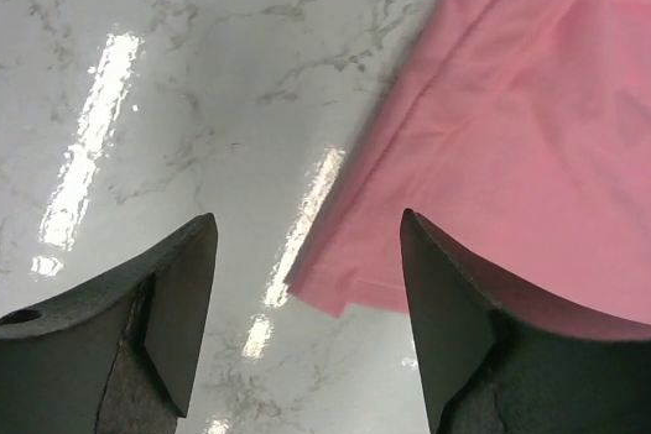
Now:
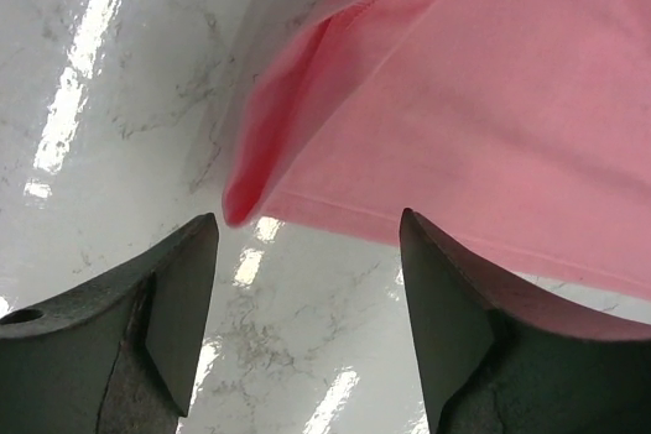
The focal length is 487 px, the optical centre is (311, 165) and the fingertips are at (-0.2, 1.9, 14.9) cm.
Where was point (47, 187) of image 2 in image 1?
[52, 249]
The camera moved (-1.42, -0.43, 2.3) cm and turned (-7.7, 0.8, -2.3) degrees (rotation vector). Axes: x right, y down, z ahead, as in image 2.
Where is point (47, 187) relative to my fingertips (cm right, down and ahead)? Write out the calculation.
Same point in image 1: (52, 249)
Lens distortion: small
Corrected for the turn = (52, 249) rotated by (7.7, -0.8, 2.3) degrees = (45, 173)
Parallax in y = 173 − 187 = -14 px
Pixels from centre = 173 − 165 = 8 px
Depth = (focal length × move down − pixels from centre × move ahead) ÷ parallax = (487 × (-0.43) − 8 × 2.3) ÷ (-14) = (-209.41 − 18.4) ÷ (-14) = -227.81 ÷ (-14) = 16.3 cm
Right of the camera = (x − centre x) × depth ÷ focal length = (47 − 311) × 16.3 ÷ 487 = -8.8 cm
Down from the camera = (y − centre y) × depth ÷ focal length = (187 − 165) × 16.3 ÷ 487 = 0.7 cm
Offset = (right, down, depth) − fingertips = (-8.8, 0.7, 16.3) − (-0.2, 1.9, 14.9) = (-8.6, -1.2, 1.4) cm
Between the fingers? no
